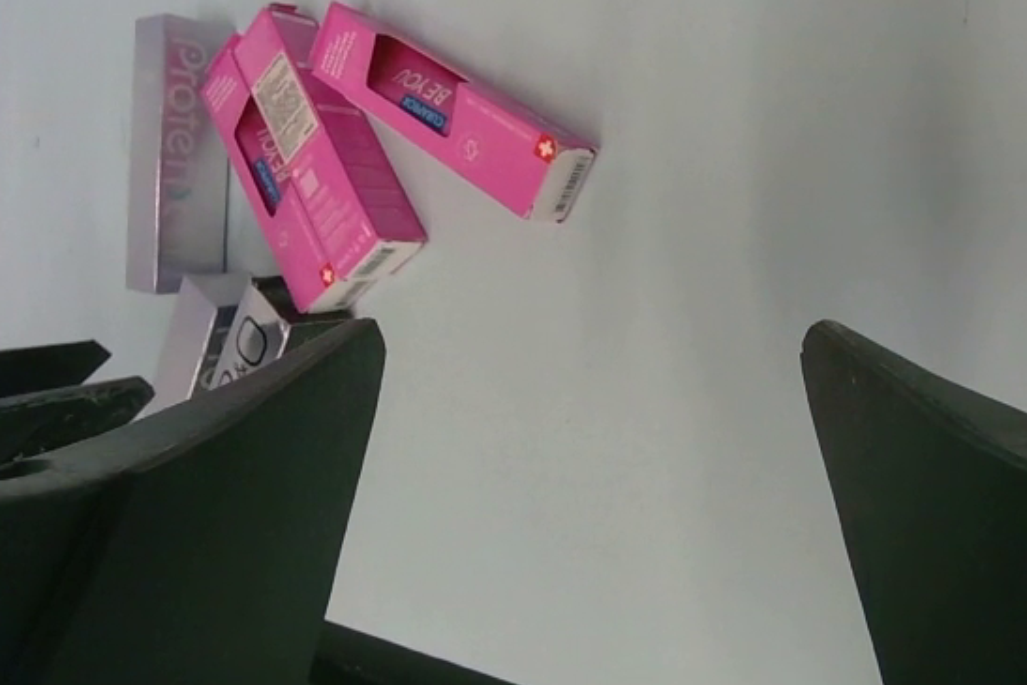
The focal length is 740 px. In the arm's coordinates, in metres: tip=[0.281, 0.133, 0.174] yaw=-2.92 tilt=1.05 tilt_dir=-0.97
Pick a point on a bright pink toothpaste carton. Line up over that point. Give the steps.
Bright pink toothpaste carton: at (509, 152)
Where the gripper would land: (812, 311)
Gap right in the image ≈ -0.117 m
Gap up in the image ≈ 0.067 m
Image right, in the arm's axes = (cos(yaw), sin(yaw)) = (cos(-2.92), sin(-2.92)) = (-0.976, -0.220)
Image up, in the arm's axes = (-sin(yaw), cos(yaw)) = (0.220, -0.976)
Move = gap right · image right + gap up · image up = -0.117 · (-0.976, -0.220) + 0.067 · (0.220, -0.976) = (0.129, -0.040) m
New position = tip + move = (0.281, 0.133) + (0.129, -0.040) = (0.410, 0.093) m
Length of the move = √(0.129² + (-0.040)²) = 0.135 m
Lined up to begin with (within 0.02 m)? 0.135 ≥ 0.02, so no
